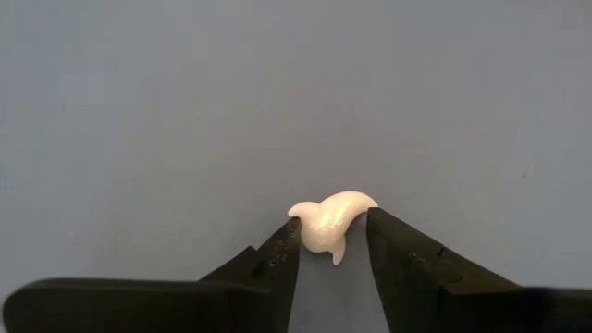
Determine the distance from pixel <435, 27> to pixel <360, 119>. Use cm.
6.8 cm

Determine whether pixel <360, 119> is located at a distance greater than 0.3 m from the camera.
no

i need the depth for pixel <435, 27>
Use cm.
14.8 cm

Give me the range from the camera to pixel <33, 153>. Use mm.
112 mm

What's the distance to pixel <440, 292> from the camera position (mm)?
58 mm

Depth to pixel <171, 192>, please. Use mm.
111 mm

